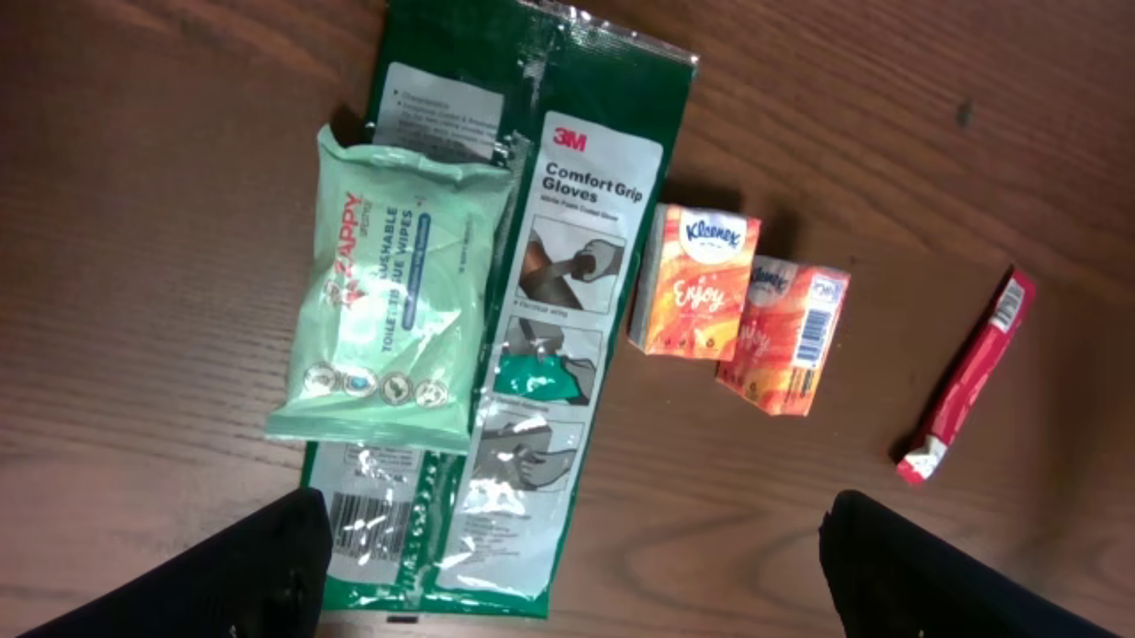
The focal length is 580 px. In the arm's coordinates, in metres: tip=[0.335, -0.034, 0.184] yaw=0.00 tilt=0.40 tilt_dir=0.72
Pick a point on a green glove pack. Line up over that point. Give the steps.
Green glove pack: at (522, 87)
Where the gripper would land: (455, 326)
Error right in the picture ≈ 0.033 m
Error up in the picture ≈ 0.102 m
Picture right, in the arm's axes = (cos(yaw), sin(yaw)) = (cos(0.00), sin(0.00)) = (1.000, 0.000)
Picture up, in the arm's axes = (-sin(yaw), cos(yaw)) = (0.000, 1.000)
Move = error right × picture right + error up × picture up = 0.033 × (1.000, 0.000) + 0.102 × (0.000, 1.000) = (0.033, 0.102) m
New position = tip + move = (0.335, -0.034) + (0.033, 0.102) = (0.368, 0.068) m
Distance to move = √(0.033² + 0.102²) = 0.107 m
Lined up before the move (within 0.02 m)? 0.107 ≥ 0.02, so no
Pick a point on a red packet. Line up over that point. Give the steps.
Red packet: at (986, 346)
Where the gripper would land: (455, 326)
Error right in the picture ≈ 0.339 m
Error up in the picture ≈ -0.033 m
Picture right, in the arm's axes = (cos(yaw), sin(yaw)) = (cos(0.00), sin(0.00)) = (1.000, 0.000)
Picture up, in the arm's axes = (-sin(yaw), cos(yaw)) = (0.000, 1.000)
Move = error right × picture right + error up × picture up = 0.339 × (1.000, 0.000) + (-0.033) × (0.000, 1.000) = (0.339, -0.033) m
New position = tip + move = (0.335, -0.034) + (0.339, -0.033) = (0.674, -0.067) m
Distance to move = √(0.339² + (-0.033)²) = 0.341 m
Lined up before the move (within 0.02 m)? 0.341 ≥ 0.02, so no
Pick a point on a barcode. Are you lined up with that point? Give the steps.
Barcode: at (367, 520)
Where the gripper would land: (455, 326)
Error right in the picture ≈ -0.042 m
Error up in the picture ≈ -0.097 m
Picture right, in the arm's axes = (cos(yaw), sin(yaw)) = (cos(0.00), sin(0.00)) = (1.000, 0.000)
Picture up, in the arm's axes = (-sin(yaw), cos(yaw)) = (0.000, 1.000)
Move = error right × picture right + error up × picture up = -0.042 × (1.000, 0.000) + (-0.097) × (0.000, 1.000) = (-0.042, -0.097) m
New position = tip + move = (0.335, -0.034) + (-0.042, -0.097) = (0.293, -0.131) m
Distance to move = √((-0.042)² + (-0.097)²) = 0.106 m
Lined up (within 0.02 m)? 0.106 ≥ 0.02, so no
